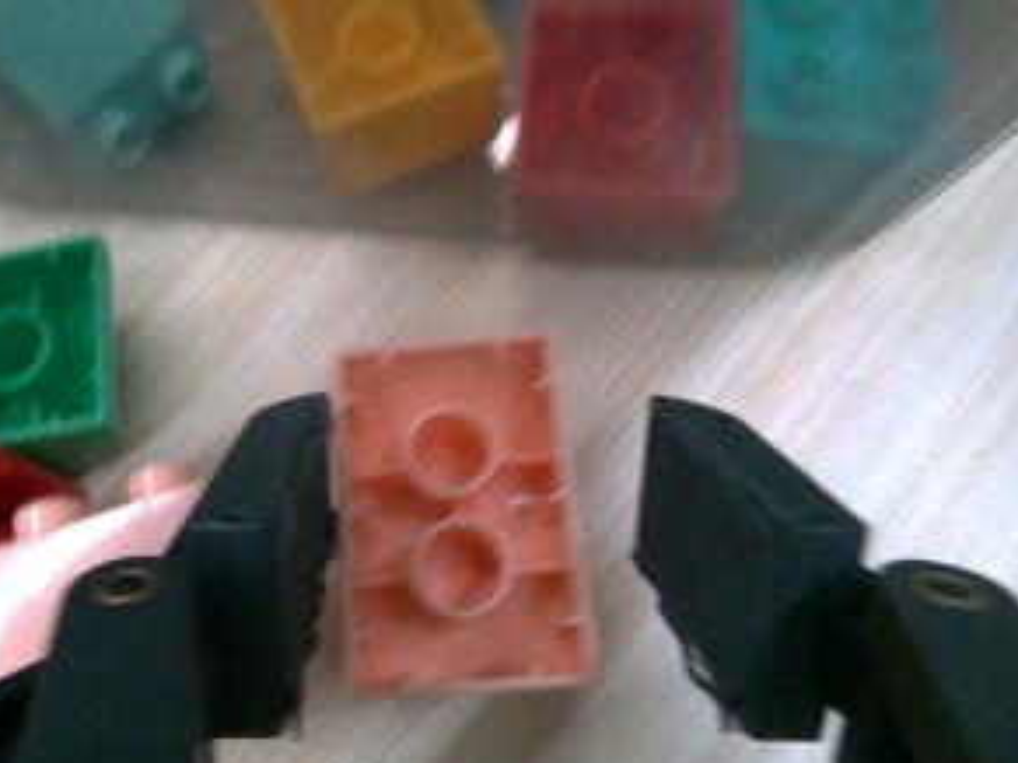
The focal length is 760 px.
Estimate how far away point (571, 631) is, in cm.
8.6
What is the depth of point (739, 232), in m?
0.12
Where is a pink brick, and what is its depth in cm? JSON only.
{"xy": [463, 516], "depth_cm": 9.3}
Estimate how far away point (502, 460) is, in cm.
9.4
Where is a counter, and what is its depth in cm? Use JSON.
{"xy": [1012, 351], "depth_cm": 12.8}
